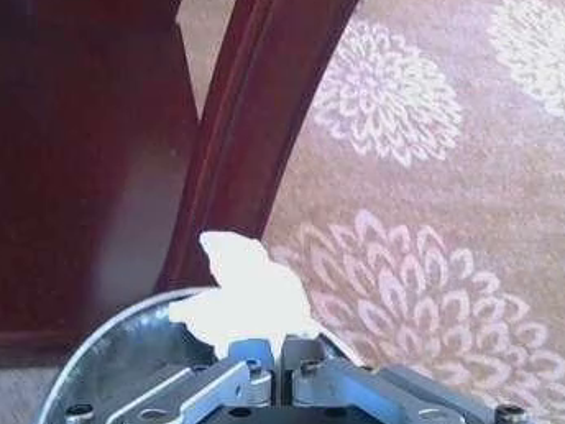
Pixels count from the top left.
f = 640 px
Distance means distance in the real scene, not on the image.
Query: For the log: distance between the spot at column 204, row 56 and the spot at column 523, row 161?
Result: approx 0.54 m
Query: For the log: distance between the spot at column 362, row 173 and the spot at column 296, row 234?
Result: approx 0.17 m
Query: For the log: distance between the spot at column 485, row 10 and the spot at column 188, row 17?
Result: approx 0.66 m
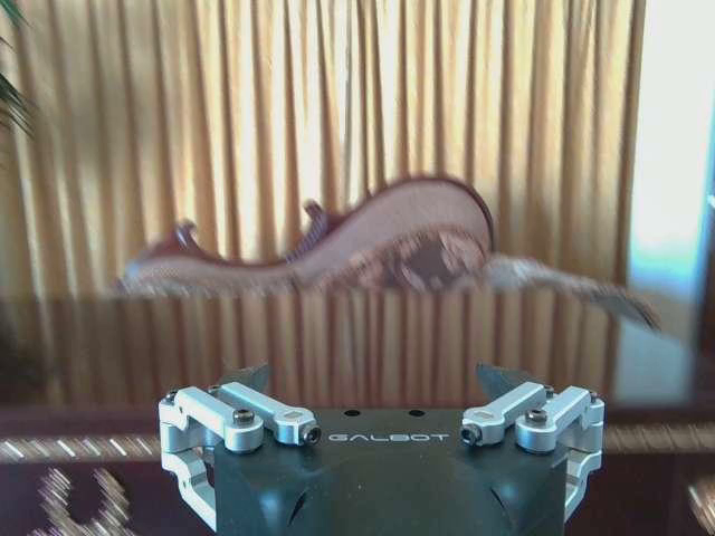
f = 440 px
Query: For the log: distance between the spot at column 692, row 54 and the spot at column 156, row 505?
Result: approx 2.31 m
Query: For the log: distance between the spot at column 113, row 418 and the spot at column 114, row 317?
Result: approx 0.31 m
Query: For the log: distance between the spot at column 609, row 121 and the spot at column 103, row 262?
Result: approx 3.00 m
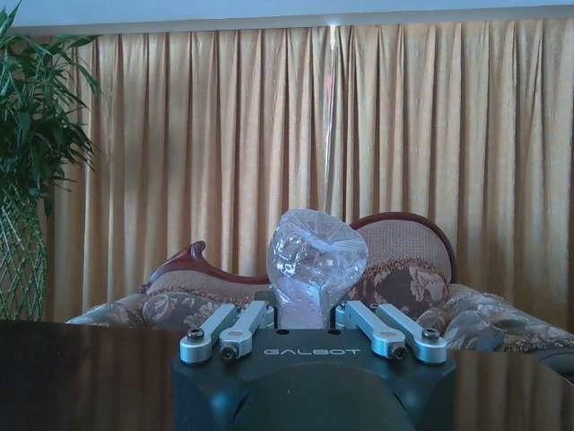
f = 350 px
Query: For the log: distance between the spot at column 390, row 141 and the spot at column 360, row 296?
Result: approx 1.27 m
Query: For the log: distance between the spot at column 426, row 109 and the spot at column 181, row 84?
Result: approx 1.73 m
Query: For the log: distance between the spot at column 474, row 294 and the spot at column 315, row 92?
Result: approx 1.62 m
